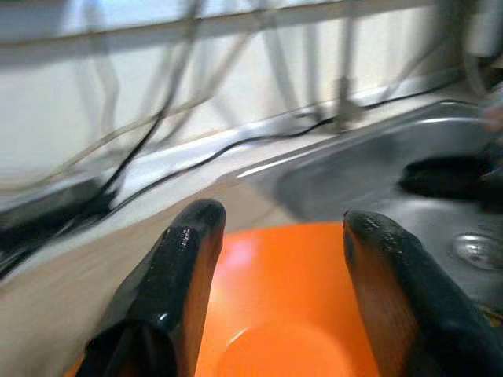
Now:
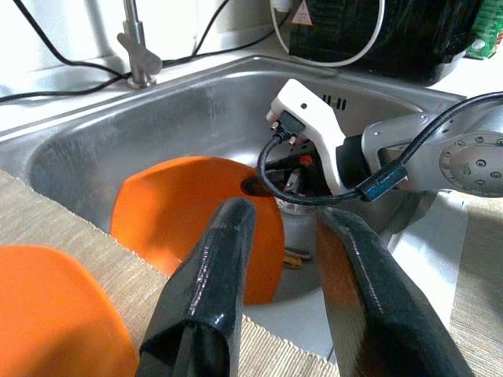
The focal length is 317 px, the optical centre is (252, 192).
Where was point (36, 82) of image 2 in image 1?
[265, 127]
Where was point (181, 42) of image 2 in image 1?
[371, 90]
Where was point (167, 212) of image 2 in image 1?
hidden
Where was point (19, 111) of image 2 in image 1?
[252, 149]
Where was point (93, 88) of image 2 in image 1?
[301, 132]
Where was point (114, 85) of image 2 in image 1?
[316, 129]
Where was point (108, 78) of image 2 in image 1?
[312, 123]
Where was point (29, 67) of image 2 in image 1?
[261, 116]
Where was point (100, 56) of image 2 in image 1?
[307, 105]
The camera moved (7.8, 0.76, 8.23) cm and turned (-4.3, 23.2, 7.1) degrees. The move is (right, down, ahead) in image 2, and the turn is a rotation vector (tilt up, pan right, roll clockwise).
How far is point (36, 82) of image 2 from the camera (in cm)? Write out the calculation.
In image 1: (265, 127)
Lens distortion: small
With the camera's turn undone = (265, 127) rotated by (4.3, -23.2, -7.1) degrees = (120, 103)
Disparity in x = 120 − 36 = 84 px
Pixels from centre = 120 − 252 = -132 px
Depth = (focal length × move right − pixels from centre × move ahead) ÷ disparity = (317 × 7.8 − (-132) × 8.23) ÷ 84 = (2472.6 − (-1086.36)) ÷ 84 = 3558.96 ÷ 84 = 42.4 cm
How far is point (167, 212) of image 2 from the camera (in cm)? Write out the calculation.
In image 1: hidden, so can't triangulate
Depth by eye ≈ 36.7 cm
